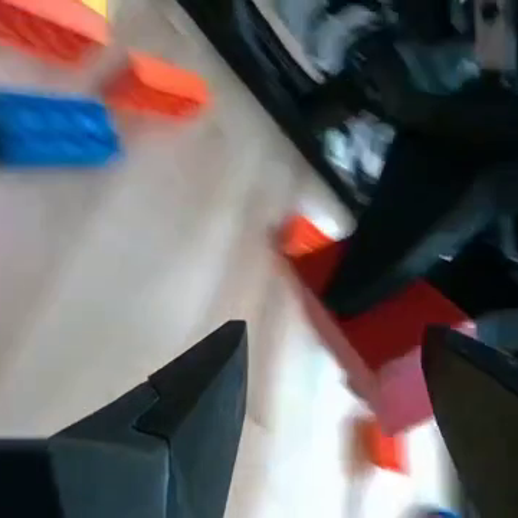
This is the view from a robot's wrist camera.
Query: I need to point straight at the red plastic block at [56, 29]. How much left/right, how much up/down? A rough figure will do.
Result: Left: 139 mm and up: 85 mm.
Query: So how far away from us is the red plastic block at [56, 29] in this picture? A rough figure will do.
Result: 248 mm.
